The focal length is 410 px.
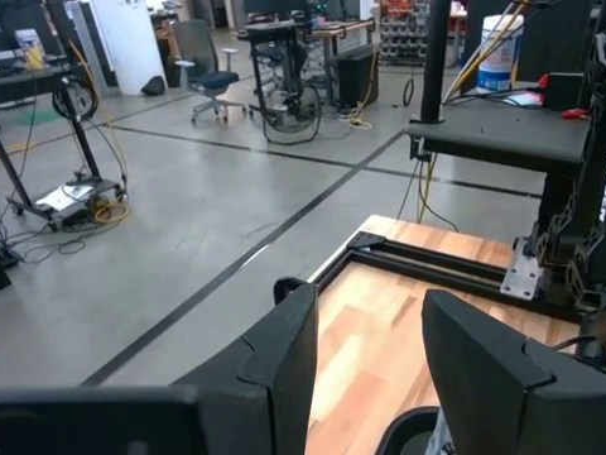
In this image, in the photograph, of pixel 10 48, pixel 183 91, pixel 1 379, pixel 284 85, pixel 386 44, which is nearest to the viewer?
pixel 1 379

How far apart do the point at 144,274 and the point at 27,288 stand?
641 millimetres

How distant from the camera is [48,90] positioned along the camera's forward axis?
105.60 inches

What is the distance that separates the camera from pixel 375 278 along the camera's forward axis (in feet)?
2.448

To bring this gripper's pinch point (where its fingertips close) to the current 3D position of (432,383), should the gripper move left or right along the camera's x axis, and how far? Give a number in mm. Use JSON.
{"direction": "right", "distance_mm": 158}

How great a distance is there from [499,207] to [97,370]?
7.831 feet

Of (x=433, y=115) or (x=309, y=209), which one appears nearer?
(x=433, y=115)

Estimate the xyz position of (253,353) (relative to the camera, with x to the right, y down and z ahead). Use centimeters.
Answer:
(-0.8, 2.1, 6.9)

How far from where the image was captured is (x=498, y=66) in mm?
1140

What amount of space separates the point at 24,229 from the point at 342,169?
231.0cm

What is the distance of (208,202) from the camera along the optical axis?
3042mm

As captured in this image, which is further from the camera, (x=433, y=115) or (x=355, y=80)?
(x=355, y=80)

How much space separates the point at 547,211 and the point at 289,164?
2780 millimetres

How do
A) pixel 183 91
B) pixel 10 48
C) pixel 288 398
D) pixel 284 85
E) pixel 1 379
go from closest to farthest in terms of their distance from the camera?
pixel 288 398, pixel 1 379, pixel 10 48, pixel 284 85, pixel 183 91

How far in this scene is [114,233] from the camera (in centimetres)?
278.8

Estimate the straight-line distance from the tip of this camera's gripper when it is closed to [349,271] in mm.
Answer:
672

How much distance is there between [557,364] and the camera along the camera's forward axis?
0.203 ft

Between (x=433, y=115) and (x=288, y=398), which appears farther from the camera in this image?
(x=433, y=115)

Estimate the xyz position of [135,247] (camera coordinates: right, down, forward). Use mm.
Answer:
(-1029, 122, 2601)

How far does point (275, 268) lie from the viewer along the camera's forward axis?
2.246 meters

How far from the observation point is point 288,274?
218.7cm

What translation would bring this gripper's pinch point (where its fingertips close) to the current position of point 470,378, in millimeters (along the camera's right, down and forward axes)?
(13, 8, -34)

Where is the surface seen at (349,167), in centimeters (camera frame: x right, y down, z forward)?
(38.2, -49.0, 333.3)

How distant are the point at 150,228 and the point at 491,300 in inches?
98.76

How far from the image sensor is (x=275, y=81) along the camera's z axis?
176.37 inches

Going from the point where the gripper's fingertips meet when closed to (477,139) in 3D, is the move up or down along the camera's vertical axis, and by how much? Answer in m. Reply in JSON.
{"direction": "up", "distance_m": 0.219}

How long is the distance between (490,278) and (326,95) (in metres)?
4.284
